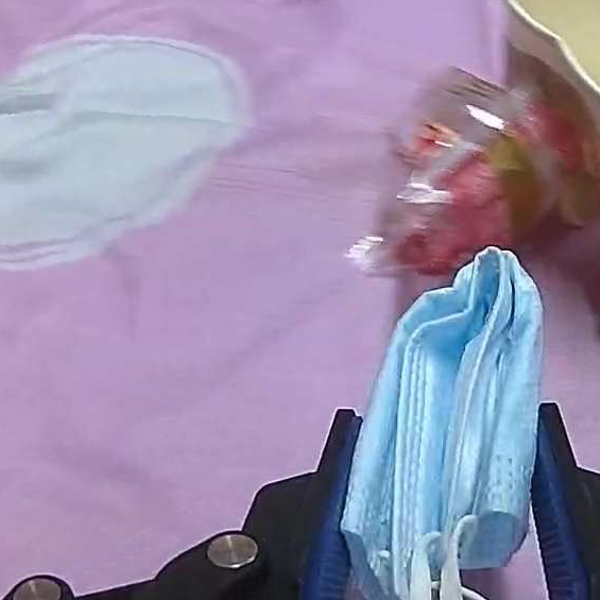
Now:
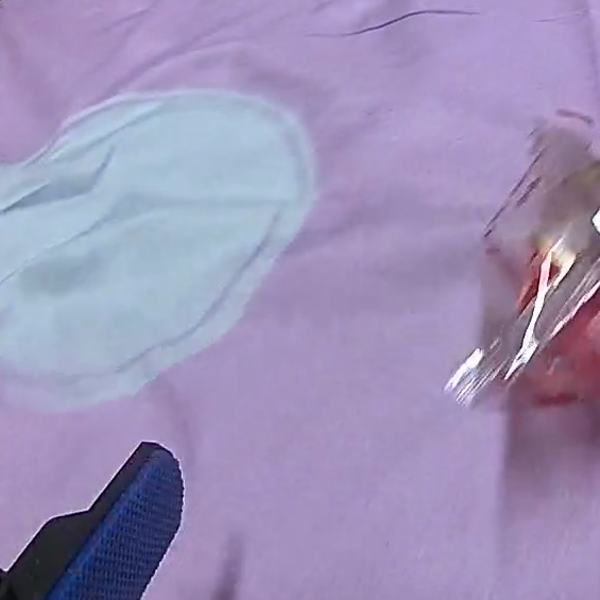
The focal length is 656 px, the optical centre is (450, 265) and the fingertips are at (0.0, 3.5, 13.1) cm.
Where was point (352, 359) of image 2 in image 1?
[272, 235]
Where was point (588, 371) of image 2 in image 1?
[462, 221]
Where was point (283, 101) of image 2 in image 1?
[221, 50]
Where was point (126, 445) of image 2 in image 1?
[77, 296]
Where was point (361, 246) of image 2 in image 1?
[284, 157]
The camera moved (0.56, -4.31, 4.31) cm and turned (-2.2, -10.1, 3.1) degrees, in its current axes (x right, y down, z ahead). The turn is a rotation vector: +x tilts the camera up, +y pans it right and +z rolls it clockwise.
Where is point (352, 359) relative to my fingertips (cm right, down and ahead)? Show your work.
Match in image 1: (272, 235)
Lens distortion: small
With the camera's turn undone = (272, 235) rotated by (2.2, 10.1, -3.1) degrees = (389, 217)
Shift in y = 217 - 359 = -142 px
Pixels from centre = 217 - 265 = -48 px
Depth = (focal length * move down - pixels from centre * move ahead) / shift = (656 * (-4.31) - (-48) * 4.31) / (-142) = (-2827.36 - (-206.88)) / (-142) = -2620.48 / (-142) = 18.5 cm
Right of the camera = (x - centre x) * depth / focal length = (352 - 450) * 18.5 / 656 = -2.8 cm
Down from the camera = (y - centre y) * depth / focal length = (359 - 265) * 18.5 / 656 = 2.7 cm
From the fingertips = (right, down, depth) - fingertips = (-2.8, 2.7, 18.5) - (0.0, 3.5, 13.1) = (-2.8, -0.8, 5.4) cm
Between the fingers? no
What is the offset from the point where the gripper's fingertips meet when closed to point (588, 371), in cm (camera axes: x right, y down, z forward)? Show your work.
Match in image 1: (462, 221)
Lens distortion: small
With the camera's turn undone = (462, 221) rotated by (2.2, 10.1, -3.1) degrees = (576, 191)
Shift in y = 191 - 371 = -180 px
Pixels from centre = 191 - 265 = -74 px
Depth = (focal length * move down - pixels from centre * move ahead) / shift = (656 * (-4.31) - (-74) * 4.31) / (-180) = (-2827.36 - (-318.94)) / (-180) = -2508.42 / (-180) = 13.9 cm
Right of the camera = (x - centre x) * depth / focal length = (588 - 450) * 13.9 / 656 = 2.9 cm
Down from the camera = (y - centre y) * depth / focal length = (371 - 265) * 13.9 / 656 = 2.2 cm
From the fingertips = (right, down, depth) - fingertips = (2.9, 2.2, 13.9) - (0.0, 3.5, 13.1) = (2.9, -1.3, 0.8) cm
Between the fingers? maybe
